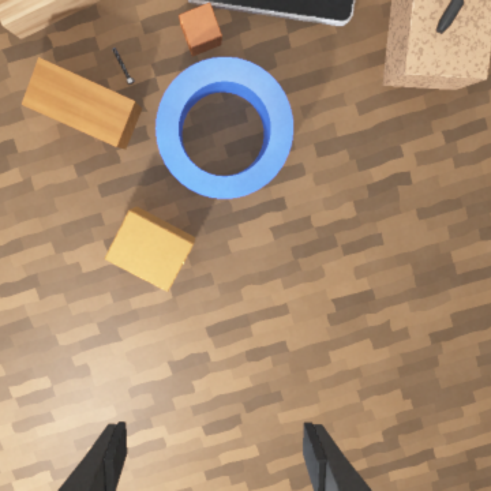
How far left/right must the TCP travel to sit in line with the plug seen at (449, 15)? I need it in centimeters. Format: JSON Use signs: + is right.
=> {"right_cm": 18.1}
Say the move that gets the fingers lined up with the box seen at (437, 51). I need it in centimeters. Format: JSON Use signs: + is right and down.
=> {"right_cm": 17.8, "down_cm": -16.0}
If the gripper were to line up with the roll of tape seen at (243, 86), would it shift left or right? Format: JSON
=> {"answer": "right"}
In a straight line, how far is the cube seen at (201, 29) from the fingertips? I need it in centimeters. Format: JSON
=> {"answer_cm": 34.2}
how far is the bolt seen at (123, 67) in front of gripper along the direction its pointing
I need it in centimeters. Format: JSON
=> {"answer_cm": 31.2}
